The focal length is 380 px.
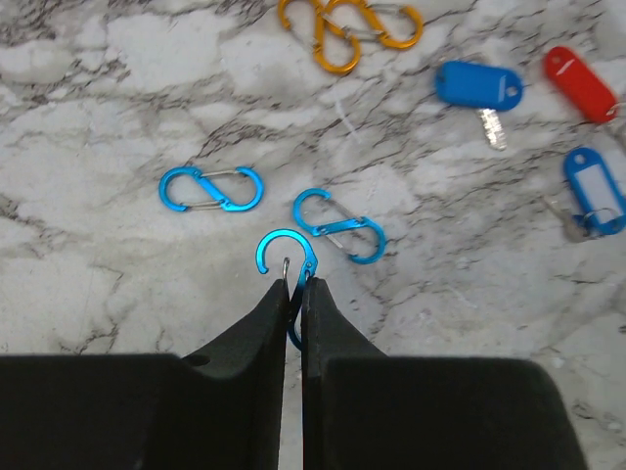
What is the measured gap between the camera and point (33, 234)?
0.632ft

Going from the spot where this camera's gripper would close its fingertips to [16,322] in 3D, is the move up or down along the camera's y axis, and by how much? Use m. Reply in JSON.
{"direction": "down", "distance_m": 0.023}

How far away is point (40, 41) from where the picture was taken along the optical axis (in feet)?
0.637

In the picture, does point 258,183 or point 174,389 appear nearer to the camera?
point 174,389

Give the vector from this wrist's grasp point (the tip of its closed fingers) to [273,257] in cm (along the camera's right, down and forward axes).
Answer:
(-1.5, -1.0, 4.8)

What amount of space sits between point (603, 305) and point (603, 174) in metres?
0.069

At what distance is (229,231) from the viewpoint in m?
0.196

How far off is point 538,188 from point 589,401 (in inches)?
4.58

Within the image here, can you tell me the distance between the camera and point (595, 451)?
0.659ft

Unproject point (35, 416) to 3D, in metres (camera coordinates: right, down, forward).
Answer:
(-0.022, 0.014, 0.030)

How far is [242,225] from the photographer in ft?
0.644

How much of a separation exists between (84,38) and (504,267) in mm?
248

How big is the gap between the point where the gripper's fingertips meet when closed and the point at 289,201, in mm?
62

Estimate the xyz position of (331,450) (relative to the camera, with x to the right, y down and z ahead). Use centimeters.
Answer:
(0.1, 1.6, 2.9)

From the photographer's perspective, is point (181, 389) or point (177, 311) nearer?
point (181, 389)

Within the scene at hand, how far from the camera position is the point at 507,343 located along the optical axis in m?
0.200

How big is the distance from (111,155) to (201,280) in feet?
0.259

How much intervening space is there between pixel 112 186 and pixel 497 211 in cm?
20.0

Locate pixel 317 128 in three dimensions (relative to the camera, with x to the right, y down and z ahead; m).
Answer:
(0.000, -0.058, 0.198)

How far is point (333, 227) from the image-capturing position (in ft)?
0.633

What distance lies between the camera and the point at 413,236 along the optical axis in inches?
7.85

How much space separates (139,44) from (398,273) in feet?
0.586

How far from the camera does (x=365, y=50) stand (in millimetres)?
200

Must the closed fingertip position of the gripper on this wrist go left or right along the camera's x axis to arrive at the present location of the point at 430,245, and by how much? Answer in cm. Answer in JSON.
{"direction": "right", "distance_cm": 6.7}

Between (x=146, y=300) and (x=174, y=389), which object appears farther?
(x=146, y=300)
